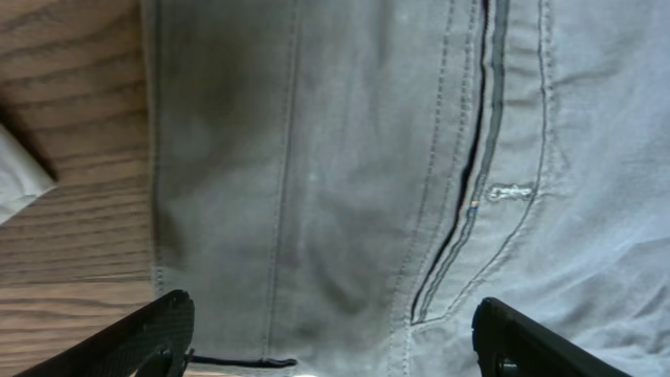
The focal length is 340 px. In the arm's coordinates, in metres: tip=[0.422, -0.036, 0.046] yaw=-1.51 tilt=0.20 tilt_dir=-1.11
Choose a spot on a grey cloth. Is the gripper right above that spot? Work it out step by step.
Grey cloth: at (412, 155)
Where the gripper would land: (311, 224)
Error right in the image ≈ 0.042 m
Error up in the image ≈ 0.029 m
Image right, in the arm's axes = (cos(yaw), sin(yaw)) = (cos(-1.51), sin(-1.51)) = (0.061, -0.998)
Image up, in the arm's axes = (-sin(yaw), cos(yaw)) = (0.998, 0.061)
Move = error right × image right + error up × image up = 0.042 × (0.061, -0.998) + 0.029 × (0.998, 0.061) = (0.032, -0.040) m
Goal = tip + move = (0.422, -0.036) + (0.032, -0.040) = (0.454, -0.076) m
Distance to move = √(0.032² + (-0.040)²) = 0.051 m
Lined up (within 0.02 m)? 0.051 ≥ 0.02, so no
